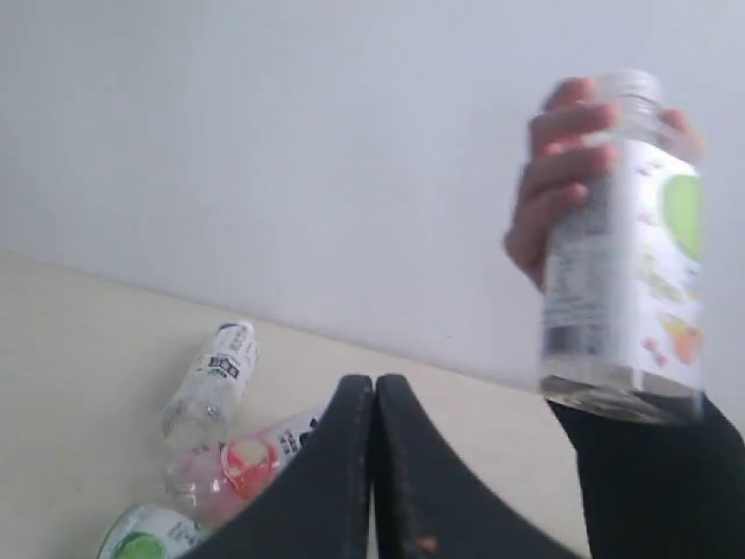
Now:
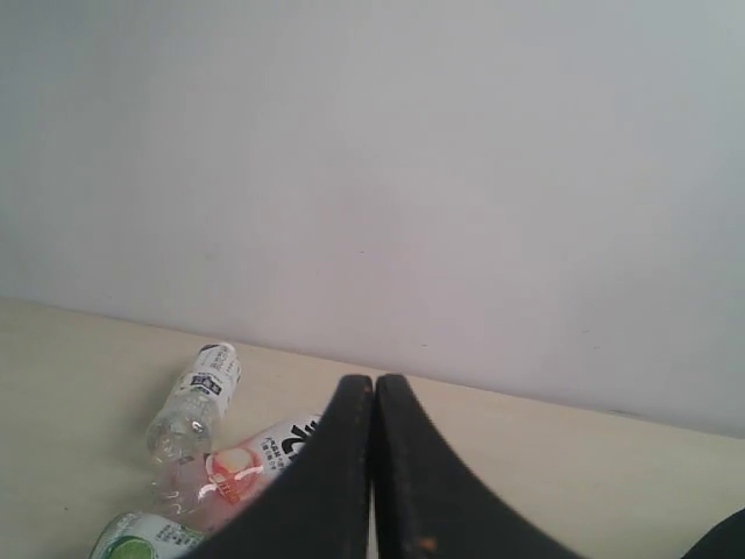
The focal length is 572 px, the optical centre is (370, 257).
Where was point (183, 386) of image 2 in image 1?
[200, 367]
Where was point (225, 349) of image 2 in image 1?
[244, 329]
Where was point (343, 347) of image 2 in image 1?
[365, 332]
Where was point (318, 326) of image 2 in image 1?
[339, 309]
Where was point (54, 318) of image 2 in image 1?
[71, 286]
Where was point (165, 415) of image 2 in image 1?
[181, 398]
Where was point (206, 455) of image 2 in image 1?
[222, 446]
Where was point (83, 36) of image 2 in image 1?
out of view
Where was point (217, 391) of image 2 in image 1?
[234, 374]
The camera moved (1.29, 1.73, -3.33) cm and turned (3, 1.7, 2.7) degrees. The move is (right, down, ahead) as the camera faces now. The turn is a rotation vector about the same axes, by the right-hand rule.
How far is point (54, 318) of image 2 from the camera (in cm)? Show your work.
Same point in image 1: (71, 286)
Lens distortion: small
Corrected for the turn = (71, 286) rotated by (-3, -1.7, -2.7) degrees = (50, 332)
Shift in y = 332 - 318 = 14 px
Pixels from centre = 332 - 257 = 75 px
Depth = (focal length * move down - pixels from centre * move ahead) / shift = (572 * 1.73 - 75 * (-3.33)) / 14 = (989.56 - (-249.75)) / 14 = 1239.31 / 14 = 88.5 cm
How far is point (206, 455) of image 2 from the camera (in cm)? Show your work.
Same point in image 1: (222, 446)
Lens distortion: small
Corrected for the turn = (222, 446) rotated by (-3, -1.7, -2.7) degrees = (211, 489)
Shift in y = 489 - 455 = 34 px
Pixels from centre = 489 - 257 = 232 px
Depth = (focal length * move down - pixels from centre * move ahead) / shift = (572 * 1.73 - 232 * (-3.33)) / 34 = (989.56 - (-772.56)) / 34 = 1762.12 / 34 = 51.8 cm
